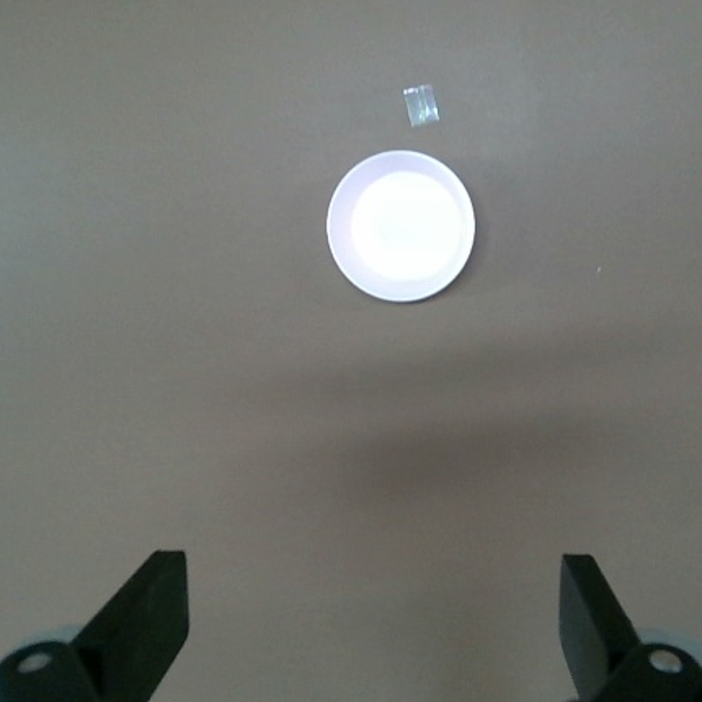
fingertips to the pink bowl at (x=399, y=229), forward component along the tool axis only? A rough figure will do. 39 cm.
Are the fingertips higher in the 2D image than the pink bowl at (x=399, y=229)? No.
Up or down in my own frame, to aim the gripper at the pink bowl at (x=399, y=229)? Up.
